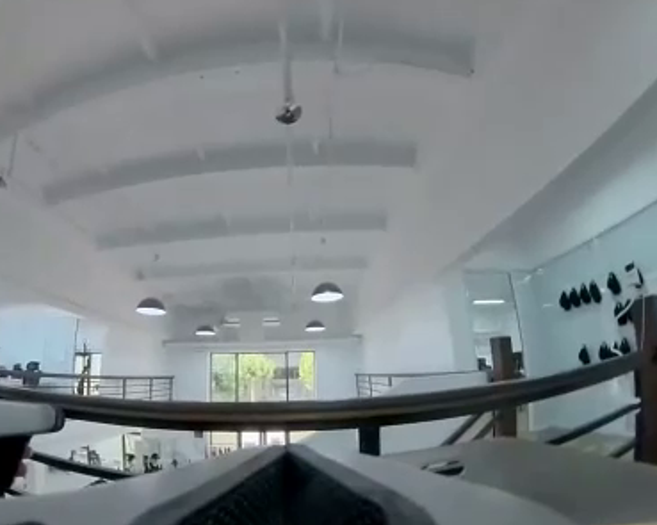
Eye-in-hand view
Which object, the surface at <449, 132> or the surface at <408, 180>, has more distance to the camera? the surface at <408, 180>
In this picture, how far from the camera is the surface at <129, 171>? roughly 9.8 feet
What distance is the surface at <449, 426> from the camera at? roughly 6.5 feet
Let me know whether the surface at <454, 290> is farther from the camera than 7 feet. yes
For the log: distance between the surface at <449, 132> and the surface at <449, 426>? roughly 9.5 feet
